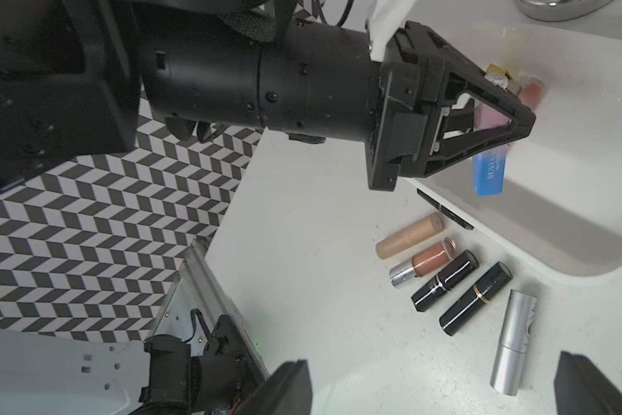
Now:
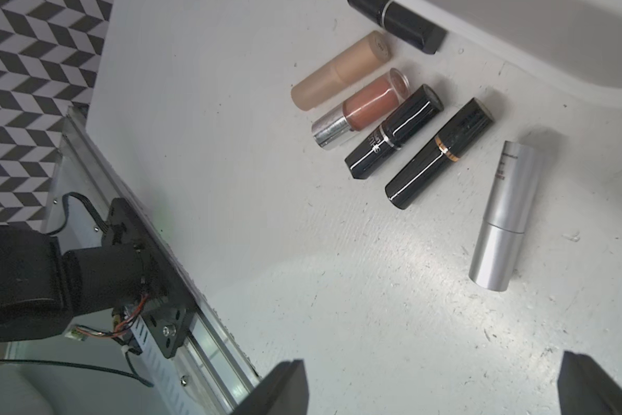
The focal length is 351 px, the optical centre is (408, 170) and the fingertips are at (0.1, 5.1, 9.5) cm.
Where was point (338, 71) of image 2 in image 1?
[409, 235]
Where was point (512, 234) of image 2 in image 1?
[517, 354]
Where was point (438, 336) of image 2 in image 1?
out of view
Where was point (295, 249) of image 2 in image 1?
[367, 364]
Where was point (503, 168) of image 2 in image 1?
[509, 307]
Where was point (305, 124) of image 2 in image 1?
[382, 269]
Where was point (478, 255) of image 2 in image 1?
[496, 368]
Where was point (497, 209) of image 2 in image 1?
[507, 335]
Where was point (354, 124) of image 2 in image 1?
[418, 272]
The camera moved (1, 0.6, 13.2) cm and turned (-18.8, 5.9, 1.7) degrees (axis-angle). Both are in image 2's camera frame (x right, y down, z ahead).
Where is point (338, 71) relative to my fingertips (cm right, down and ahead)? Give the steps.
In image 1: (409, 235)
Lens distortion: small, but non-square pixels can throw off triangulation
Depth ~ 24.8 cm
Right of the camera ~ -5.0 cm
Down from the camera ~ -6.6 cm
From the fingertips = (right, down, depth) - fingertips = (-5.0, -6.6, 24.8) - (0.1, 5.1, 9.5) = (-5.1, -11.7, 15.3) cm
If I closed now, would that point be between the fingertips? no
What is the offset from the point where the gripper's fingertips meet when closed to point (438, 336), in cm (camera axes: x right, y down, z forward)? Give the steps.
In image 1: out of view, so can't triangulate
Depth ~ 22.3 cm
Right of the camera ~ 1.9 cm
Down from the camera ~ 9.9 cm
From the fingertips = (right, down, depth) - fingertips = (1.9, 9.9, 22.3) - (0.1, 5.1, 9.5) = (1.8, 4.8, 12.8) cm
If I closed now, would that point be between the fingertips? no
